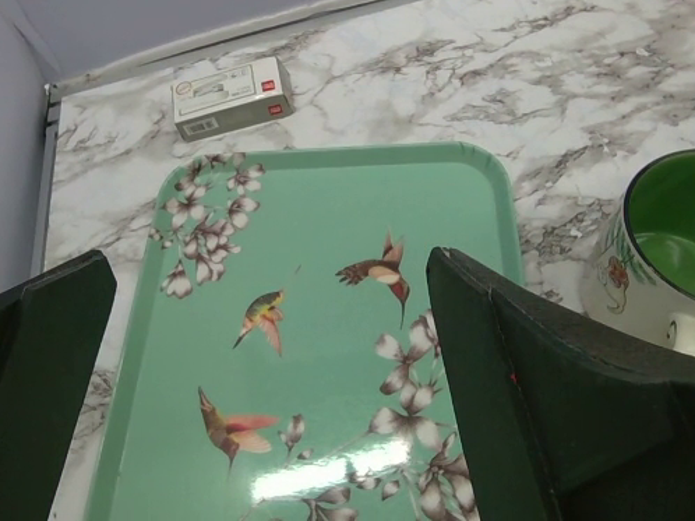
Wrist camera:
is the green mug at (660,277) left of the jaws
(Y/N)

N

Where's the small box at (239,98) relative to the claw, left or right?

left

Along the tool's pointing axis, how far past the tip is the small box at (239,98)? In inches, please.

around 13 inches

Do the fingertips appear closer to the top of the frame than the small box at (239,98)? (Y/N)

N

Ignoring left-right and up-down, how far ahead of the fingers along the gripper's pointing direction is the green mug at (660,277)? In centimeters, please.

around 7 centimeters

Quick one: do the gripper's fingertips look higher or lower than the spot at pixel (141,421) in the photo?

higher

